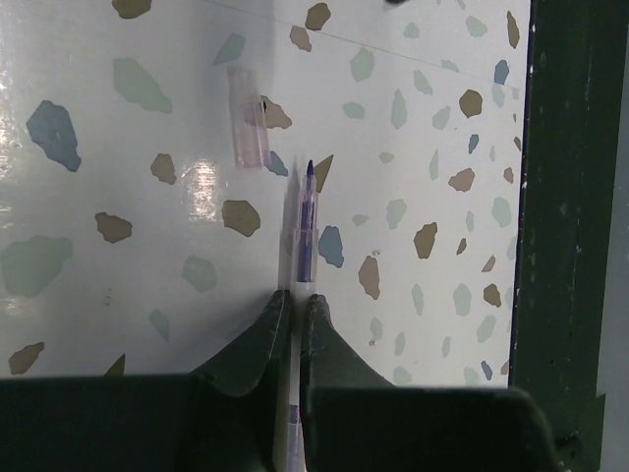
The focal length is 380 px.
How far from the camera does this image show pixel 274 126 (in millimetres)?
145

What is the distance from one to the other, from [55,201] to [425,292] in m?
0.162

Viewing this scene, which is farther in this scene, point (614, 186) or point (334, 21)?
point (614, 186)

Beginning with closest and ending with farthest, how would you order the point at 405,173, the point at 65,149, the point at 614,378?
the point at 65,149 < the point at 405,173 < the point at 614,378

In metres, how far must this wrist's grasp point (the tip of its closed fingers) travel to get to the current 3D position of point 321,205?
0.041

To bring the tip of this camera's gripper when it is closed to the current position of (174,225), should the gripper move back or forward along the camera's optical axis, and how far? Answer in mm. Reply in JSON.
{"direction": "back", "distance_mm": 19}

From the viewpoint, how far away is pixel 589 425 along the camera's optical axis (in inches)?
11.94

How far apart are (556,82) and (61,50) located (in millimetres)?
265

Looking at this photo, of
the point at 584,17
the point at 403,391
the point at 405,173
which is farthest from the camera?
the point at 584,17

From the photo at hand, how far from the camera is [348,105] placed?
0.531 feet

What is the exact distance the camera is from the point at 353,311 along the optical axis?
17.3 cm

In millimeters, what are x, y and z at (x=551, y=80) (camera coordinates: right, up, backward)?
(145, 100, -238)

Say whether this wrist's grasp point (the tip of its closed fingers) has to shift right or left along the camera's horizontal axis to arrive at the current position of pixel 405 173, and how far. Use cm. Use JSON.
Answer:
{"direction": "right", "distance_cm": 4.8}

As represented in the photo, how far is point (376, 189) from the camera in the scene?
0.572 ft

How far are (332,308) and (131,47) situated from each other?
4.74 inches

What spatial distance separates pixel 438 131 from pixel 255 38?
3.98 inches

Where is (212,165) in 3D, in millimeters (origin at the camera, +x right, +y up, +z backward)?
(-38, 26, -134)

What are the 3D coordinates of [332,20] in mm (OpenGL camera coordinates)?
(5, 89, -154)

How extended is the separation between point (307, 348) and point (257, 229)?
0.065 m

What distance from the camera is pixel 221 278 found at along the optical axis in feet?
0.457

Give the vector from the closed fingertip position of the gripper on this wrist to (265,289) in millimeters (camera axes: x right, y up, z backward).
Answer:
(-13, 5, -1)

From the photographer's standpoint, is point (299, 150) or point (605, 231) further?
point (605, 231)

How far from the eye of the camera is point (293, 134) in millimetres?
150

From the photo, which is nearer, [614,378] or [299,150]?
[299,150]

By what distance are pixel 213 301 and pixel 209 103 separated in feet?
0.228

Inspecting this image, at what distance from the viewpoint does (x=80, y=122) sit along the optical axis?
0.368 ft

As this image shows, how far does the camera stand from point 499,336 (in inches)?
9.34
